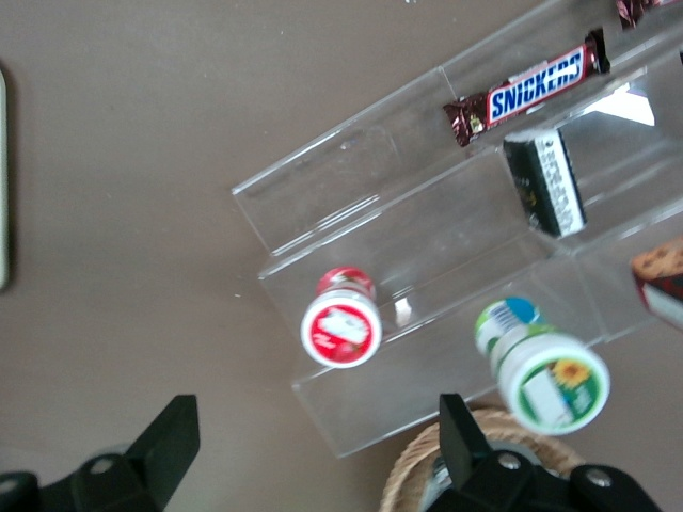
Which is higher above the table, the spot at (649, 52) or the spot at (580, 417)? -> The spot at (580, 417)
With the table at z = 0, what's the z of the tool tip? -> 11.8 inches
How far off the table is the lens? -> 17.1 inches
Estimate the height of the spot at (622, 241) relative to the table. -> 5.9 inches
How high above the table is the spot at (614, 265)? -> 5.9 inches
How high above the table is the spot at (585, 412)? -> 9.2 inches
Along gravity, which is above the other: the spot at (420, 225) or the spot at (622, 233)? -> The spot at (622, 233)
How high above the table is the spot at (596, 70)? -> 1.9 inches
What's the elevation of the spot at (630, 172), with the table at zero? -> 0.6 inches
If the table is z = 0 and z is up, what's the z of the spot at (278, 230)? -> 0.0 inches
